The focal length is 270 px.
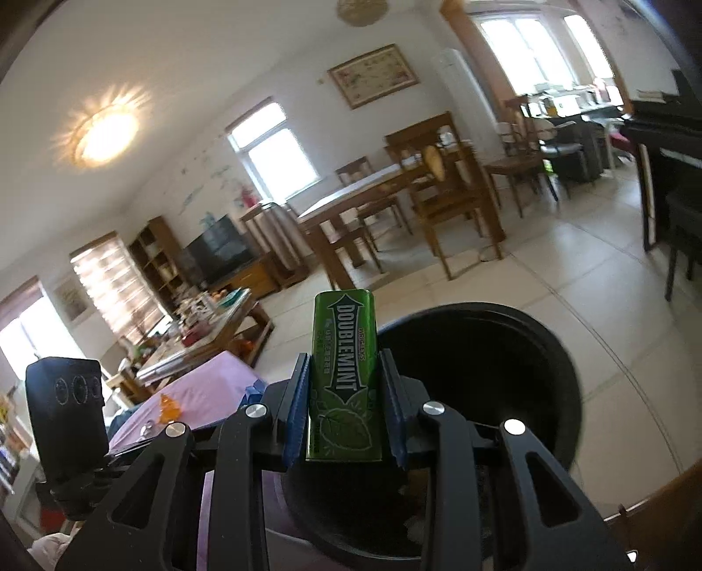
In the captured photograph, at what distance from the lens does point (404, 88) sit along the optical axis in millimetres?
2446

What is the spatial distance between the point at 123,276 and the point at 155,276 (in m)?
0.581

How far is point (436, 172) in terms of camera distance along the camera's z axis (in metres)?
1.343

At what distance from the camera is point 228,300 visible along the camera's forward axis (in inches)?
85.33

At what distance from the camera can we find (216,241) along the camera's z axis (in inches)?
131.12

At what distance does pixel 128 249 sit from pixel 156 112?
224.2 cm

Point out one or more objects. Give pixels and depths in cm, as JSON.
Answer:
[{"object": "orange wrapper", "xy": [169, 409], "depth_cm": 37.9}, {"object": "green Doublemint pack", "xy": [345, 374], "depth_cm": 10.4}]

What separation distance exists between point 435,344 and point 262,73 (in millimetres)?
3750

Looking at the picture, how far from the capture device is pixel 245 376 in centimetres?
45.6

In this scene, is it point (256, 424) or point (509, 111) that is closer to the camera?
point (256, 424)

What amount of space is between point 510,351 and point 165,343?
301.9 centimetres

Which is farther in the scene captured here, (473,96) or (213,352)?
(473,96)

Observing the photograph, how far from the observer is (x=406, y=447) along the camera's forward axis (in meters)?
0.064

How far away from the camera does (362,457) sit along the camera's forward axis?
0.280 feet

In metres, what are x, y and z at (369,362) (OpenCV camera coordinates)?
(0.009, 0.027, 0.106)

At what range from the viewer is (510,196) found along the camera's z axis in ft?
7.267

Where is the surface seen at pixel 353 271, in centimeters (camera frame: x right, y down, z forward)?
(7.2, -21.2, 259.6)

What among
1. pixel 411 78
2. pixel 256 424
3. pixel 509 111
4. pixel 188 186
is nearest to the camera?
pixel 256 424
